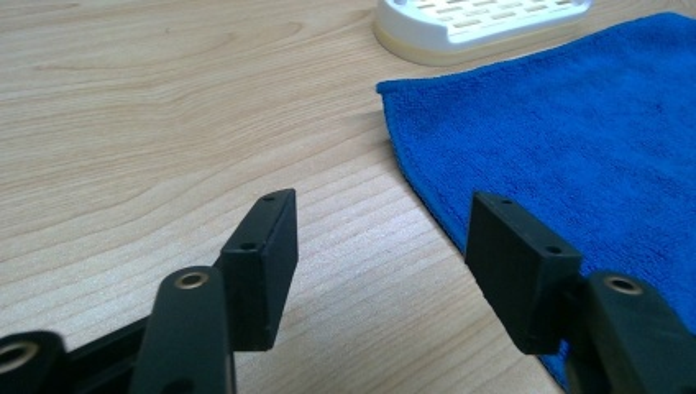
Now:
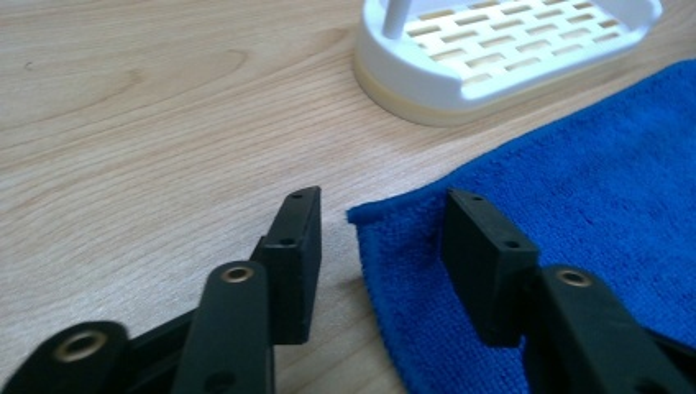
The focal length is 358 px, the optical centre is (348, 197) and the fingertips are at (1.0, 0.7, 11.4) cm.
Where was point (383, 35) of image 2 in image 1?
[393, 2]
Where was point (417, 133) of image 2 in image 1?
[420, 70]
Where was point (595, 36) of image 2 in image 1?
[551, 10]
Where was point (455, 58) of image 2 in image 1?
[445, 22]
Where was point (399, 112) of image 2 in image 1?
[406, 55]
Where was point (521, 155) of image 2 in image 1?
[491, 75]
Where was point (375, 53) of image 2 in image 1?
[387, 12]
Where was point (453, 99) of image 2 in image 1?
[443, 42]
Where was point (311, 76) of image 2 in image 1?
[345, 37]
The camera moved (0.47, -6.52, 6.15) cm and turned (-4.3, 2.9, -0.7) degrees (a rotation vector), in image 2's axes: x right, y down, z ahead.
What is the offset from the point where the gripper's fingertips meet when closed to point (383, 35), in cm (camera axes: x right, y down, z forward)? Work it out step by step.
Match in image 1: (393, 2)
Lens distortion: small
Without the rotation = (393, 2) rotated by (4.3, -2.9, 0.7) degrees = (379, -33)
Shift in y = -33 - 35 = -68 px
Pixels from centre = -33 - 197 = -230 px
Depth = (focal length × move down - pixels from centre × move ahead) / shift = (358 × (-6.52) - (-230) × 6.15) / (-68) = (-2334.16 - (-1414.5)) / (-68) = -919.66 / (-68) = 13.5 cm
Right of the camera = (x - centre x) × depth / focal length = (383 - 348) × 13.5 / 358 = 1.3 cm
Down from the camera = (y - centre y) × depth / focal length = (35 - 197) × 13.5 / 358 = -6.1 cm
Offset = (right, down, depth) - fingertips = (1.3, -6.1, 13.5) - (1.0, 0.7, 11.4) = (0.3, -6.8, 2.1) cm
Between the fingers? no
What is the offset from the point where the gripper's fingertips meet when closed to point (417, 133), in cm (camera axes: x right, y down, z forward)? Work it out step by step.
Match in image 1: (420, 70)
Lens distortion: small
Without the rotation = (420, 70) rotated by (4.3, -2.9, 0.7) degrees = (405, 41)
Shift in y = 41 - 133 = -92 px
Pixels from centre = 41 - 197 = -156 px
Depth = (focal length × move down - pixels from centre × move ahead) / shift = (358 × (-6.52) - (-156) × 6.15) / (-92) = (-2334.16 - (-959.4)) / (-92) = -1374.76 / (-92) = 14.9 cm
Right of the camera = (x - centre x) × depth / focal length = (417 - 348) × 14.9 / 358 = 2.9 cm
Down from the camera = (y - centre y) × depth / focal length = (133 - 197) × 14.9 / 358 = -2.7 cm
Offset = (right, down, depth) - fingertips = (2.9, -2.7, 14.9) - (1.0, 0.7, 11.4) = (1.9, -3.4, 3.5) cm
Between the fingers? no
